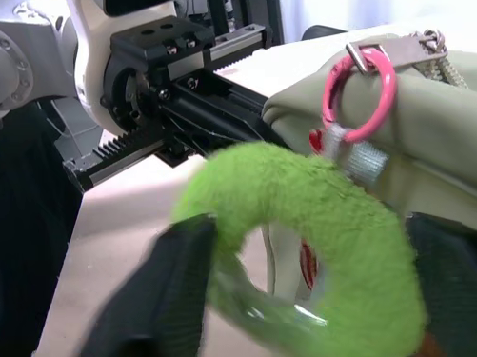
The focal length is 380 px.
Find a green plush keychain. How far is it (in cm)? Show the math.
Position in the image: (365, 327)
Opposite edges: (198, 172), (412, 352)
Apparent size = √((412 − 198)² + (352 − 172)²) = 280 px
Real size ≈ 7.2 cm
Depth = focal length × real size / apparent size = 380 × 7.2 / 280 = 9.8 cm
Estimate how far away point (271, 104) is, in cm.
12.6
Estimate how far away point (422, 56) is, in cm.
10.9
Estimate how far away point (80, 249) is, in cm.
31.1
